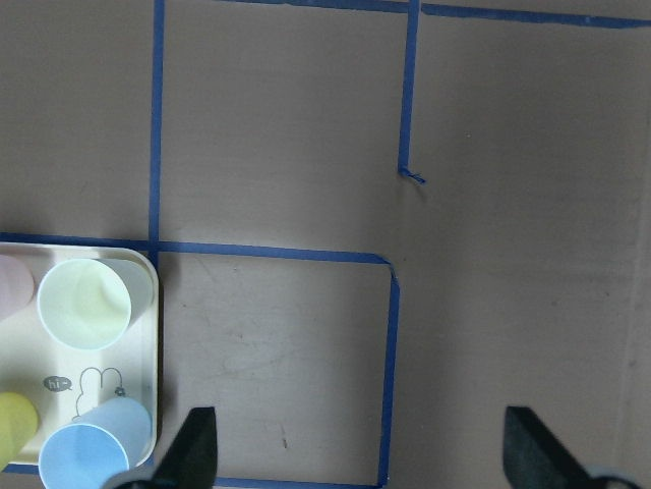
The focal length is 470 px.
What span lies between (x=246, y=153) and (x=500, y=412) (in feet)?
1.198

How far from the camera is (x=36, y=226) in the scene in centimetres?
46.5

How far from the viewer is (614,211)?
1.526 feet

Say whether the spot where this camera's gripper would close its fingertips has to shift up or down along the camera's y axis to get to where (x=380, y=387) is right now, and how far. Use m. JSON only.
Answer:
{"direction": "down", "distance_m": 0.086}

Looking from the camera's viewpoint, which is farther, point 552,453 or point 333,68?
point 333,68

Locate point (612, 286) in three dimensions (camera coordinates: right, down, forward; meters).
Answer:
(0.285, 0.040, 0.471)

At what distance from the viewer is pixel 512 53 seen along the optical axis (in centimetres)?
45.1

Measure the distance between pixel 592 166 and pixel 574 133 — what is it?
1.45 inches

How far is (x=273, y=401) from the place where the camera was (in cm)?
48.0

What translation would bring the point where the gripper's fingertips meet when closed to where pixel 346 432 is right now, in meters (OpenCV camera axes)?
(0.006, 0.133, 0.323)

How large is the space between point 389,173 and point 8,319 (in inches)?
16.05

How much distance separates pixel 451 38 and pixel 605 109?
166 mm

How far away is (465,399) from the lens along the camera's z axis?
1.577 ft

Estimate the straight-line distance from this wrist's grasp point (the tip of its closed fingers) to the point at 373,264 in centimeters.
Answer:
31.3

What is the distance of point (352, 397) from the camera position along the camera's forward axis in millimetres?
480

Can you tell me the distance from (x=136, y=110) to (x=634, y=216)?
49.8cm

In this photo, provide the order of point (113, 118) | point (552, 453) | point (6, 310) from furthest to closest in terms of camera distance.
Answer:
point (113, 118)
point (6, 310)
point (552, 453)

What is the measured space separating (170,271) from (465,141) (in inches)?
12.48

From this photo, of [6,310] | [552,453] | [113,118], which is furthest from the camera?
[113,118]

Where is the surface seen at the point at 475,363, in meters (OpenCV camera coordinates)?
(0.149, 0.118, 0.477)

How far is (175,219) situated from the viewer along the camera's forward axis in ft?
1.525

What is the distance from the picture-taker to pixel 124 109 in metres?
0.454

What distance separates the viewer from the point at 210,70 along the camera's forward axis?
0.451 meters

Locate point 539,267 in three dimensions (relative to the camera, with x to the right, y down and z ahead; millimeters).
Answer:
(210, 21, 469)

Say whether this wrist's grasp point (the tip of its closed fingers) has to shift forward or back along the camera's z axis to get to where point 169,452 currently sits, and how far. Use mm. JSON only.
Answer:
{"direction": "back", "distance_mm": 43}

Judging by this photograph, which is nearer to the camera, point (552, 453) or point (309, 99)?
point (552, 453)

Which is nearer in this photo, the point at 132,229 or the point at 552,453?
the point at 552,453
